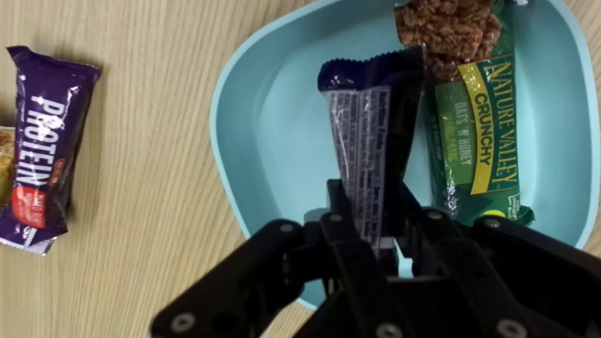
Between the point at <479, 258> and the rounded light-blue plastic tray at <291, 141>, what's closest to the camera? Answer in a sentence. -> Measured from the camera, the closer of the point at <479, 258> and the rounded light-blue plastic tray at <291, 141> is the point at <479, 258>.
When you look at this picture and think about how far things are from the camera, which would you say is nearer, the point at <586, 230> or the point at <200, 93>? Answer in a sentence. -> Of the point at <586, 230> and the point at <200, 93>, the shallower in depth is the point at <586, 230>.
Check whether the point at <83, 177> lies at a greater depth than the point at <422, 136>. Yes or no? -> yes
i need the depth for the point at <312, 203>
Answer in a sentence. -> The range from the camera to the point at <312, 203> is 228 mm.
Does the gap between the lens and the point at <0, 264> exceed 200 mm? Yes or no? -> yes
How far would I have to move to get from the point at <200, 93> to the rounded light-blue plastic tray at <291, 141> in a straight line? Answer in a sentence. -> A straight line from the point at <200, 93> to the rounded light-blue plastic tray at <291, 141> would be 65 mm long.
